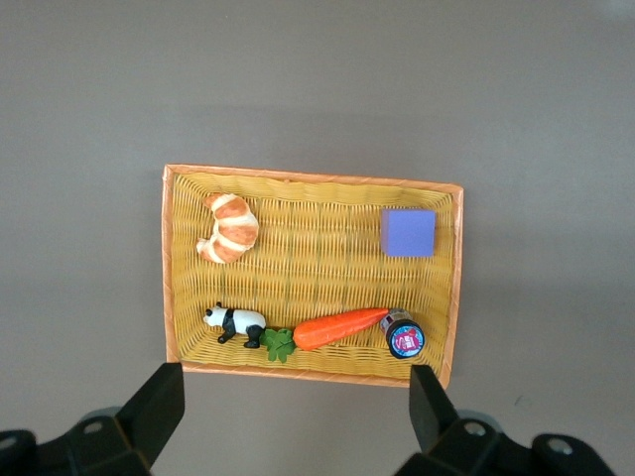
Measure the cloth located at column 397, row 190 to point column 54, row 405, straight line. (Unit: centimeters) The camera can't see the cloth from here.
Work out how far the shallow tray located at column 309, row 178 is from the camera's viewpoint. (Unit: centimeters) 50.4 cm.
Give the depth of point column 580, row 141 relative to the camera. (Unit: centimeters) 55.9 cm.
Please report the distance between the lens and point column 366, row 352. (Unit: centimeters) 58.1 cm.
